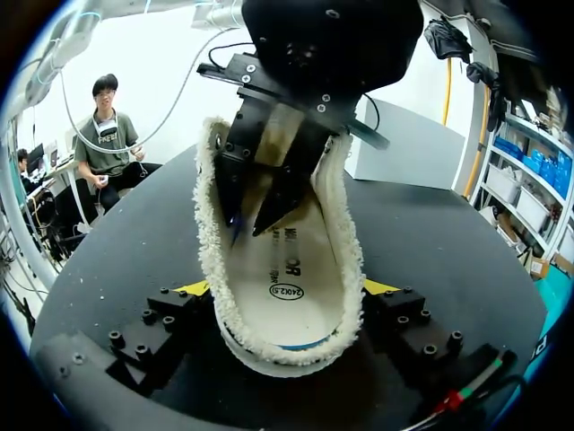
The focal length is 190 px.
depth of point 403,101 117.3 cm
Point 346,221 is how far from the camera? 9.6 cm
Give the depth of point 247,245 relative to the camera. 12.2 cm
checking depth order, point 136,231 or point 423,213 nearer the camera? point 136,231
Point 412,338 — depth? 4.4 cm
What's the camera's distance to point 402,284? 12.5 cm
What's the distance between point 346,221 and point 402,284? 8.6 cm
